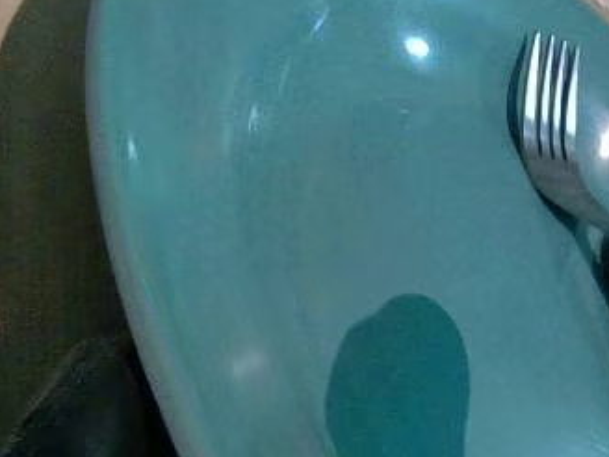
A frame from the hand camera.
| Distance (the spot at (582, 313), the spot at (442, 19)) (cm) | 7.9 |
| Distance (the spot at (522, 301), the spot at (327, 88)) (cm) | 5.9 |
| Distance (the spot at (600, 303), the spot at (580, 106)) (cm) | 6.9 |
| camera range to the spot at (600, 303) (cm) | 16.8 |
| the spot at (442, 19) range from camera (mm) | 183 |
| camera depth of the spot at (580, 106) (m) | 0.211 |
